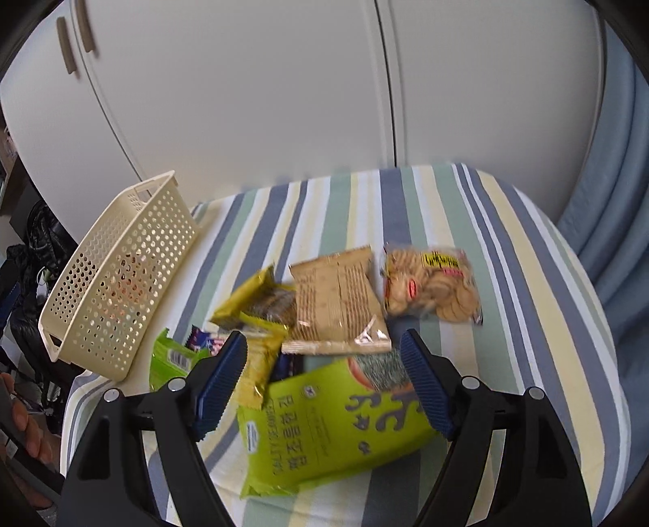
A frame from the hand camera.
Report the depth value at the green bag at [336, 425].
12.4 centimetres.
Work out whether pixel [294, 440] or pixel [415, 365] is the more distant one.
Pixel [294, 440].
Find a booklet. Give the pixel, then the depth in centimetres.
Not in the image.
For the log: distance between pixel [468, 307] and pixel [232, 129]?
36.3 centimetres.
